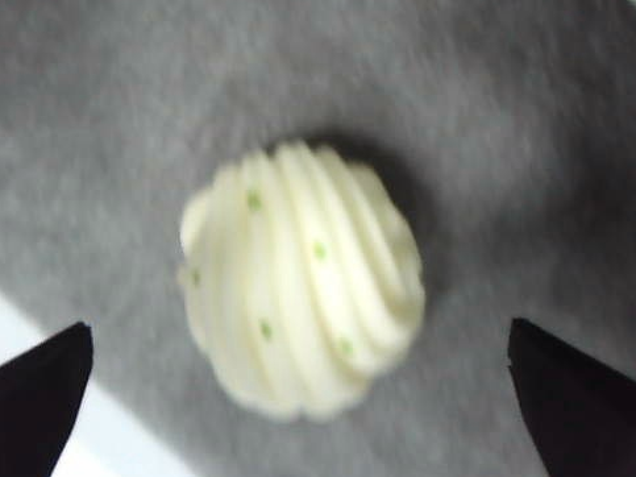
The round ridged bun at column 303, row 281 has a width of 5.3 cm.
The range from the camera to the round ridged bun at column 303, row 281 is 11.8 cm.
